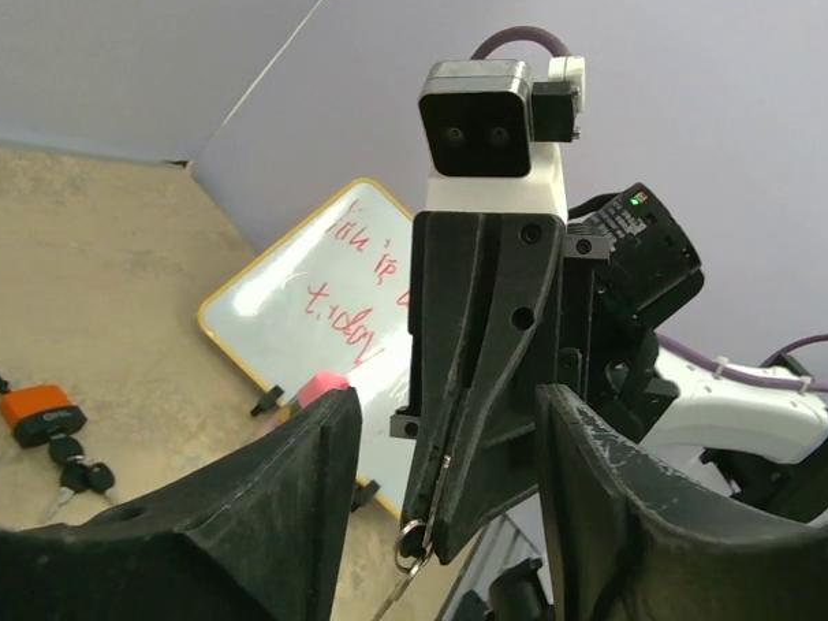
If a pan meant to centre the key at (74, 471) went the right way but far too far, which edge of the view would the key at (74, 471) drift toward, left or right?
right

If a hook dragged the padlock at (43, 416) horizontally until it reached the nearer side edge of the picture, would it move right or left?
left

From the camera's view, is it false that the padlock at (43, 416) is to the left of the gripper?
no

